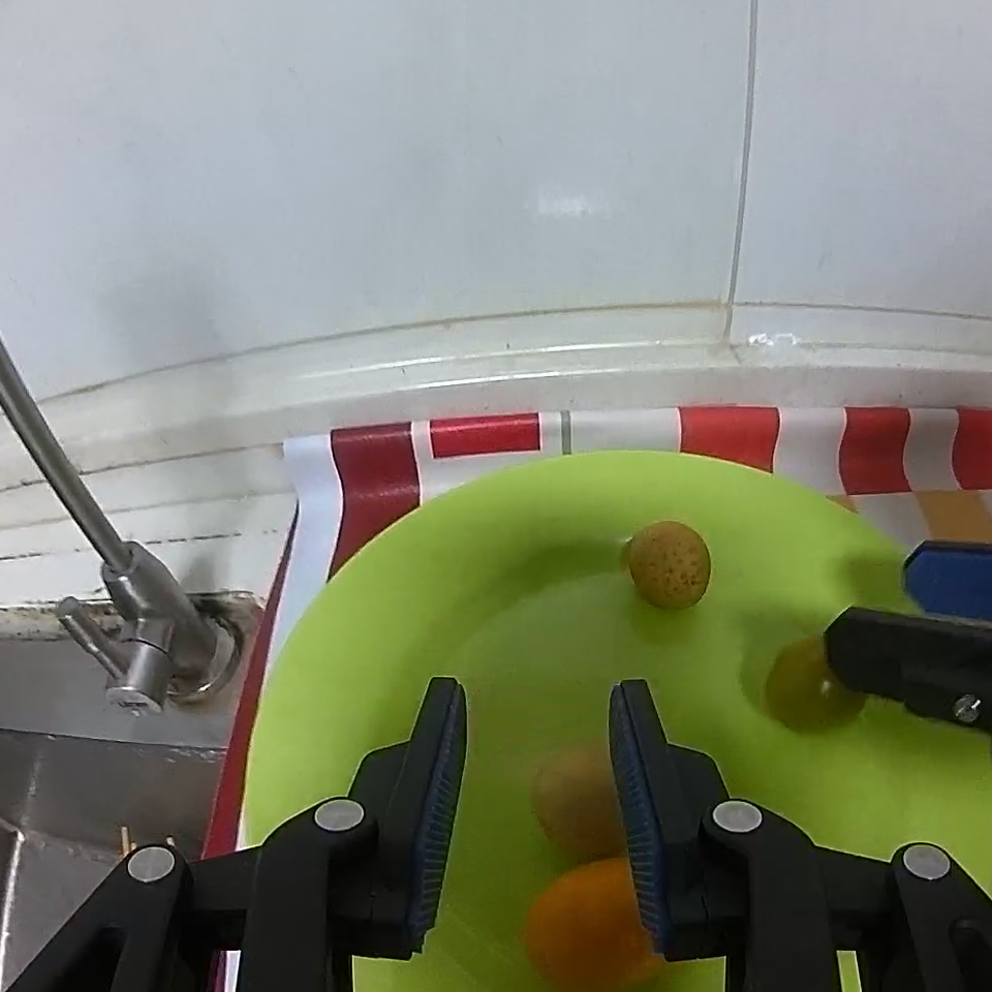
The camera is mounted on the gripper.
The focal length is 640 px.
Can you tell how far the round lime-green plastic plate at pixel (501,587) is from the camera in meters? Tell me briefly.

Maybe 0.205 meters.

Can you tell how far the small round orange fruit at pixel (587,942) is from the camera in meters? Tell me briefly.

Maybe 0.112 meters.

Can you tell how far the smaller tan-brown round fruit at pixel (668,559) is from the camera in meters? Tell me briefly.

Maybe 0.189 meters.

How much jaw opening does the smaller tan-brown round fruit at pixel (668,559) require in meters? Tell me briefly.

It's about 0.025 meters across.

